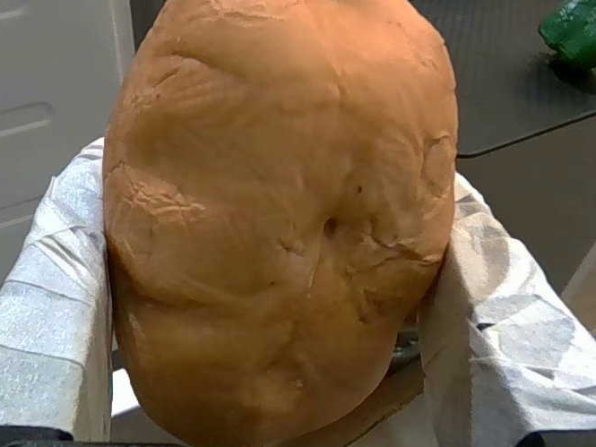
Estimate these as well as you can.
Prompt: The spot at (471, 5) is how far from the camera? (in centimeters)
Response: approximately 78.2 cm

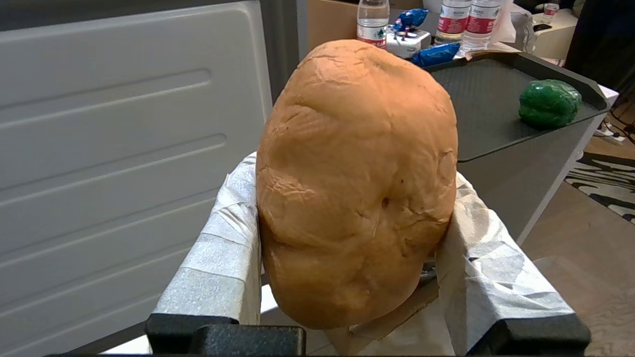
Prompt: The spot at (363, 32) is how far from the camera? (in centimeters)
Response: approximately 69.7 cm

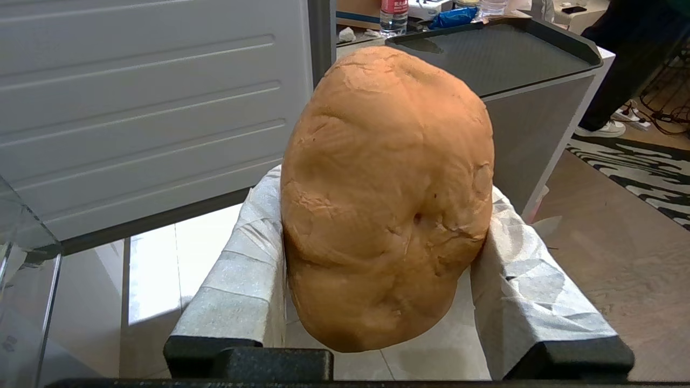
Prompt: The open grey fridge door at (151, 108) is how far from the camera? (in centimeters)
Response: approximately 37.6 cm

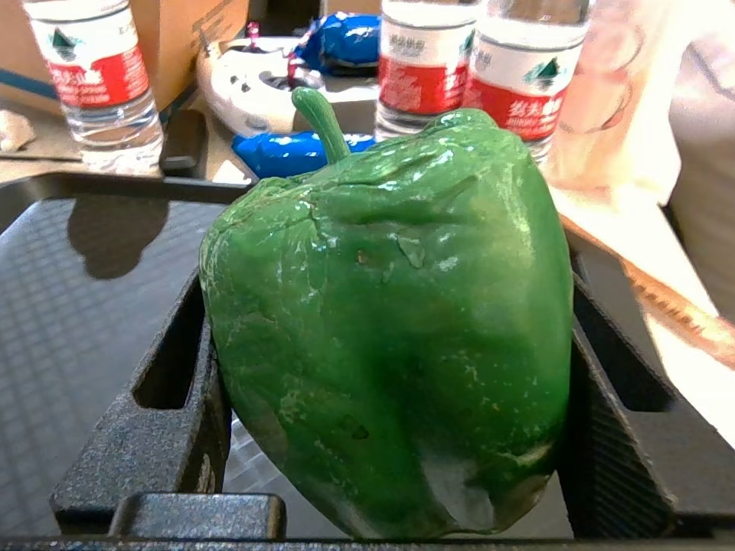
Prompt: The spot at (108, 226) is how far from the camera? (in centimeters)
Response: approximately 33.8 cm

